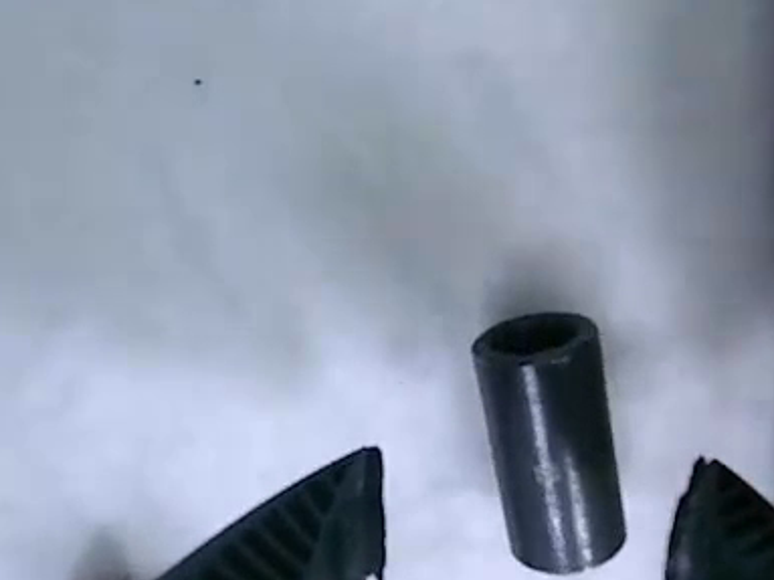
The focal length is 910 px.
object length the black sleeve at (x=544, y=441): 3.7 cm
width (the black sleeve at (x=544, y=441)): 1.7 cm
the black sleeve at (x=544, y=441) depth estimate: 12.2 cm
